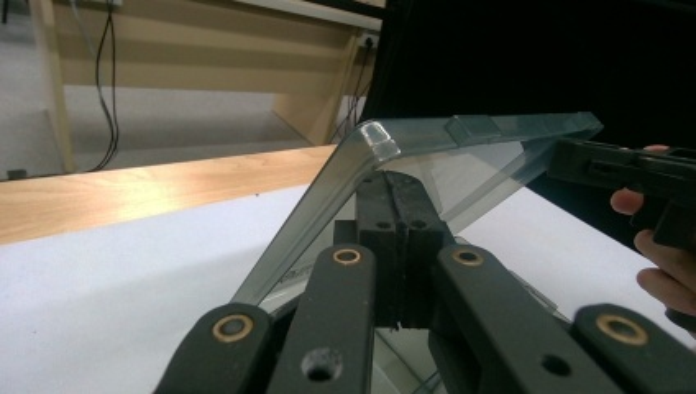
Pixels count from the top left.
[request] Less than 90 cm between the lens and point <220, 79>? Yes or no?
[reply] no
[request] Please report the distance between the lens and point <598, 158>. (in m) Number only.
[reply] 0.215
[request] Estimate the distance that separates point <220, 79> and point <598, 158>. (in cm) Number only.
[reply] 147.0
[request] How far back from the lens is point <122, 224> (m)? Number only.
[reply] 0.257
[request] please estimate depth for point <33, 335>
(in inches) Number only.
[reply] 7.1
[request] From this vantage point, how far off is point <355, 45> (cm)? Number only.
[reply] 170.7
